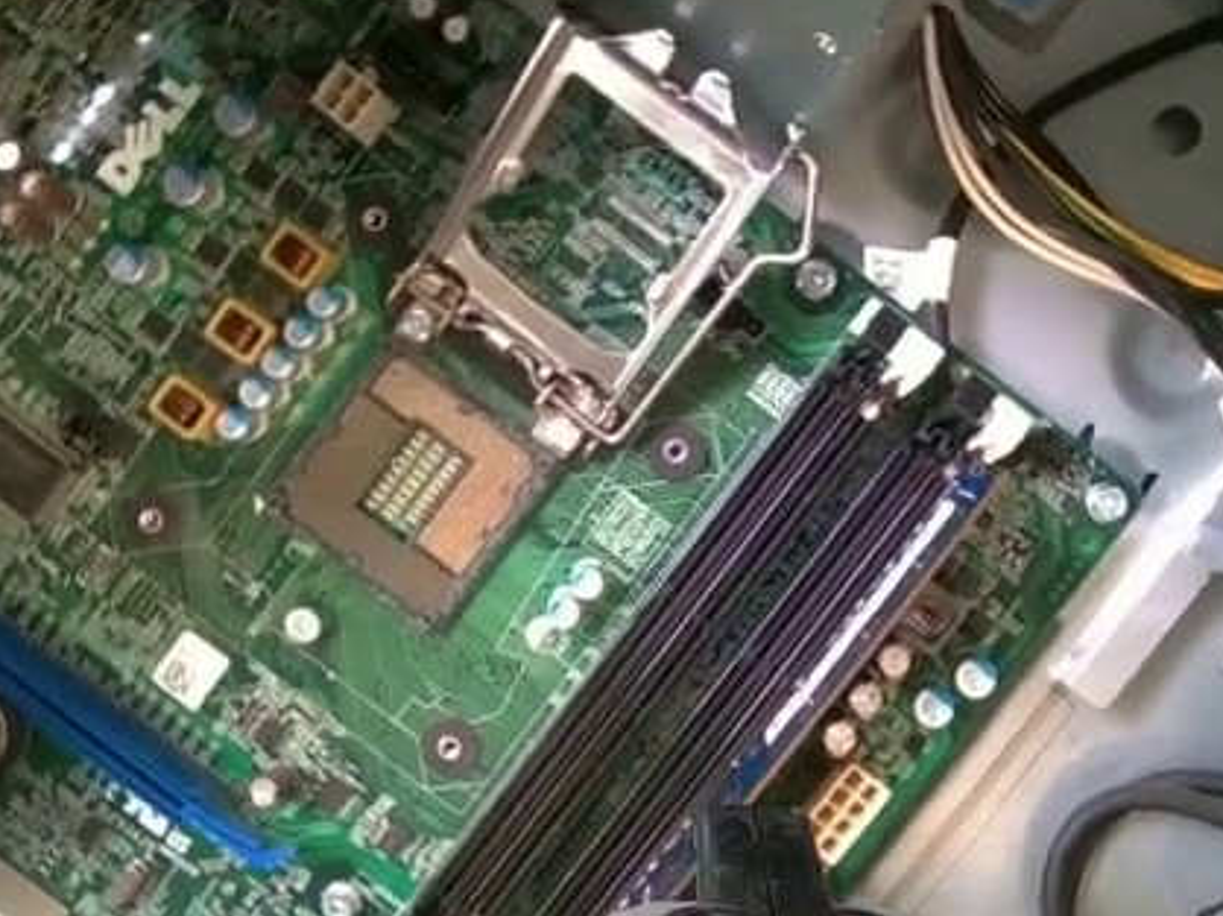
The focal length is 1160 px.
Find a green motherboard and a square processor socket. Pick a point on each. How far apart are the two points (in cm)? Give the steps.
Green motherboard: at (141, 408), depth ≈ 22.8 cm
Square processor socket: at (416, 487), depth ≈ 22.8 cm
Difference across the image ≈ 5.7 cm
Depth difference = 22.8 - 22.8 = 0.0 cm
Distance = sqrt(difference across the image^2 + depth difference^2) = sqrt(5.7^2 + 0.0^2) = 5.7 cm
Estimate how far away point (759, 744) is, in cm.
21.8
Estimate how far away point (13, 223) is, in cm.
21.9
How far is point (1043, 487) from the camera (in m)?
0.228
